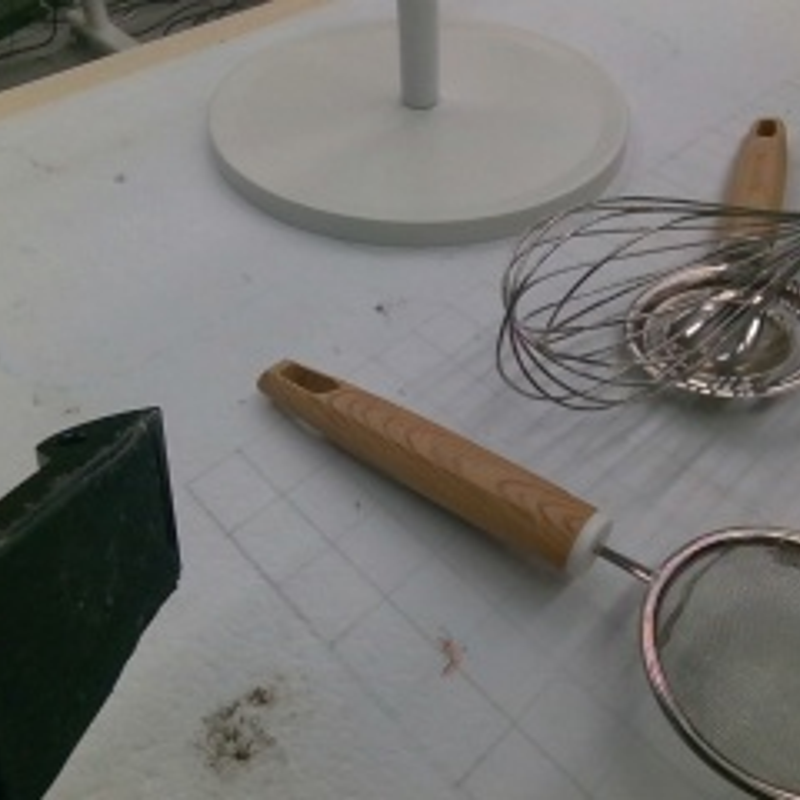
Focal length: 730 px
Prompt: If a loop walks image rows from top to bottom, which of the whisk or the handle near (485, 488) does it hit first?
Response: the whisk

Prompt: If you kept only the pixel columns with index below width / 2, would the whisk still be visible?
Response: no

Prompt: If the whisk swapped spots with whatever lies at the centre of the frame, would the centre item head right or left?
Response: right

